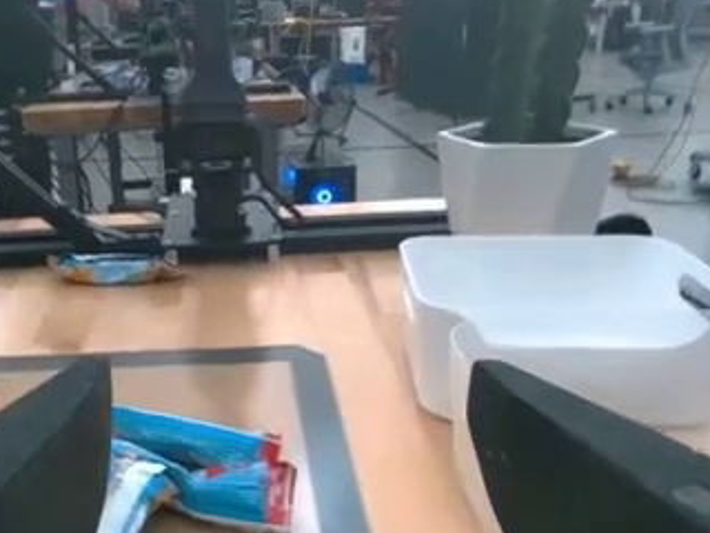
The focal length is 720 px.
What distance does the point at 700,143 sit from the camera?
464.0 centimetres

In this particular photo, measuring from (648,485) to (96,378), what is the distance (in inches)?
2.53

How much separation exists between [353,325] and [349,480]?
21.1 cm

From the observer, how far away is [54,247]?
0.738 m

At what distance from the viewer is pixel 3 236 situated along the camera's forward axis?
0.755 m

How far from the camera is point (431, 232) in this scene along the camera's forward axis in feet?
2.680

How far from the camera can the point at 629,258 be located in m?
0.579

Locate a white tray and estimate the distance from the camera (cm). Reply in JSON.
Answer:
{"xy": [569, 316], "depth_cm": 58.3}

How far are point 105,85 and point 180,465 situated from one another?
6.479ft

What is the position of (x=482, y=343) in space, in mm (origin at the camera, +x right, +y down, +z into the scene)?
(73, 45, 442)

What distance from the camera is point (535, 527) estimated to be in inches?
3.69

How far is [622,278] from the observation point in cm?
58.3

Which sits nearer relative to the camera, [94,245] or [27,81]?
[94,245]

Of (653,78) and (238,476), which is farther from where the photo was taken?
(653,78)

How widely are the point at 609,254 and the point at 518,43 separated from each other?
0.195 metres

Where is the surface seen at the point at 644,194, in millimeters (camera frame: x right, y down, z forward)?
(1592, -403, 4356)

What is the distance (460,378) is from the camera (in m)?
0.411

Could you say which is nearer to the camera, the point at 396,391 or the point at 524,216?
the point at 396,391
